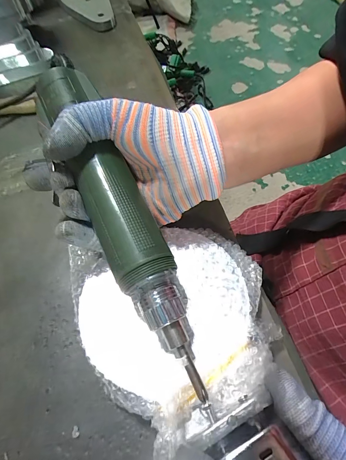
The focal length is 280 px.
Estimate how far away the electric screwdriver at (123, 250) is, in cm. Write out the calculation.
Edge pixels: (50, 66), (209, 402)
Real size across the line of sight ≈ 25.5 cm
Size in the image = √((209 − 50)² + (402 − 66)²) = 372 px
Distance = focal length × real size / size in the image = 280 × 25.5 / 372 = 19.2 cm
